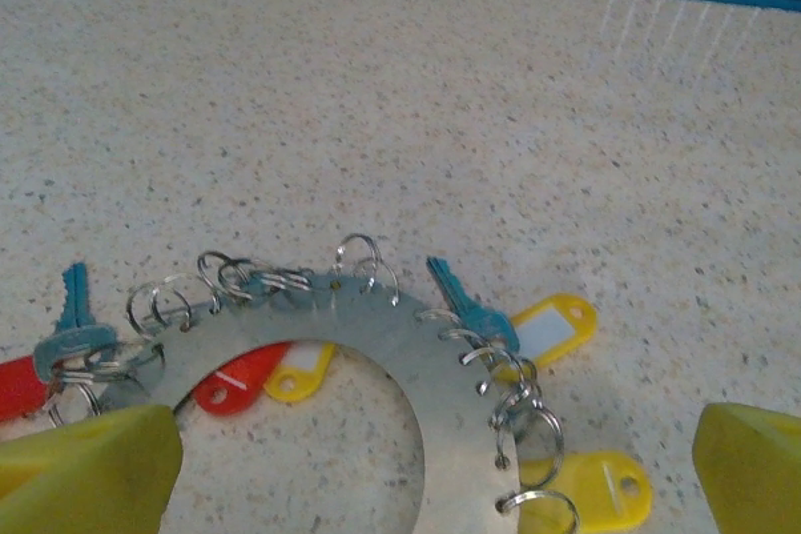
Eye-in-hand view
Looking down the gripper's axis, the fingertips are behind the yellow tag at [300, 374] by 7.2 centimetres.
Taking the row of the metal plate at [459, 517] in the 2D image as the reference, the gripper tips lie above it.
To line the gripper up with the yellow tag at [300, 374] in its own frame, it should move 4.6 centimetres left and 5.0 centimetres down.
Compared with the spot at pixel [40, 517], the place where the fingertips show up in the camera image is higher.
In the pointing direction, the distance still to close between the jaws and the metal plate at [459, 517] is 3.3 centimetres.
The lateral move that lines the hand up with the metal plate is 0.8 centimetres right.
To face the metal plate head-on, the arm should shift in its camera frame down.
